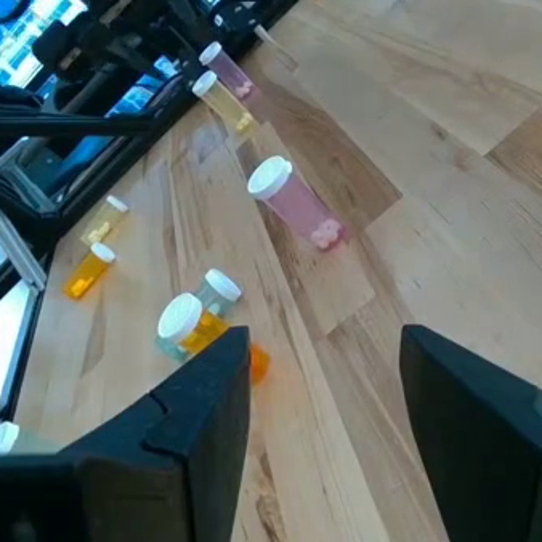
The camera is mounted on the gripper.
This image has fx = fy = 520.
Q: Flicking between left and right images of a stereo camera here, which would appear to jump less: the yellow bottle at (93, 265) or the pink bottle at (276, 185)?
A: The yellow bottle
Q: If the pink bottle at (276, 185) and the yellow bottle at (93, 265) traded places, would the pink bottle at (276, 185) then be on the left or right of the yellow bottle at (93, 265) in the photo?
A: Left
Q: Would turning the camera to the left make the yellow bottle at (93, 265) drift toward the edge of the frame?
A: No
